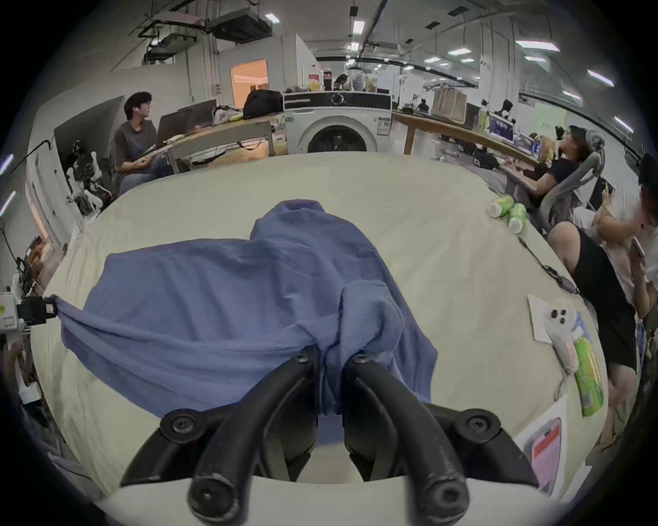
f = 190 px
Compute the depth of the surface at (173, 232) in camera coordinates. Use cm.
I'd say 34.7 cm.
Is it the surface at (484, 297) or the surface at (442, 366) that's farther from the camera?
Looks like the surface at (484, 297).
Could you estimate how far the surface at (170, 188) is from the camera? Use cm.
I'd estimate 58.6 cm.
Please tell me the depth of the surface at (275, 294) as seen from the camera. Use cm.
The depth is 22.3 cm.
